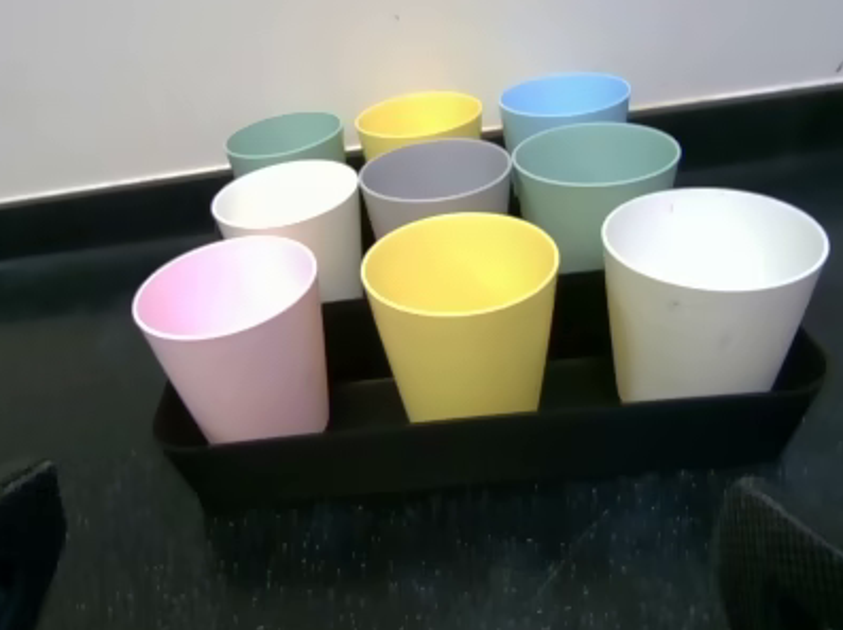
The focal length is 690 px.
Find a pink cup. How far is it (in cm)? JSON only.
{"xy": [236, 336], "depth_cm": 25.7}
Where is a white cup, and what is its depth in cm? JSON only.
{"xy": [714, 291], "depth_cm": 23.7}
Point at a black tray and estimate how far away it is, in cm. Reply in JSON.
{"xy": [495, 452], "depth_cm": 27.4}
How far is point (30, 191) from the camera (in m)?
0.547
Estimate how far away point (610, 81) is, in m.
0.414
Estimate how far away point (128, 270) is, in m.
0.514
